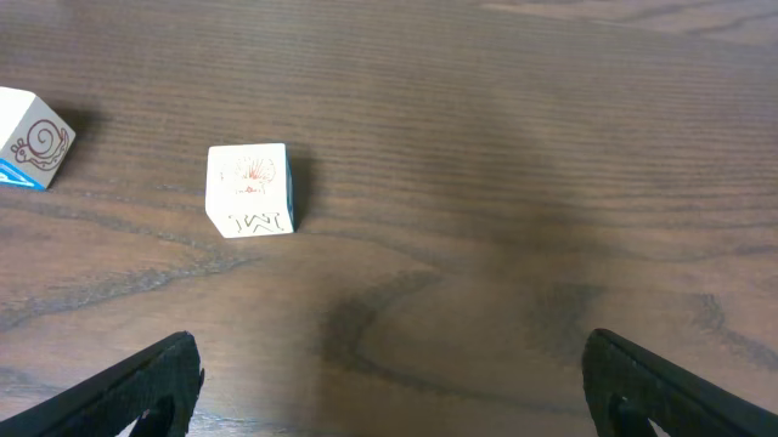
sideways alignment to the block near x=37, y=135 = 5.6 inches to the left.
end effector to the block near x=37, y=135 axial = 3.4 inches.
the block near x=37, y=135 vertical alignment error from the tool axis, hand camera = 1.4 inches up.
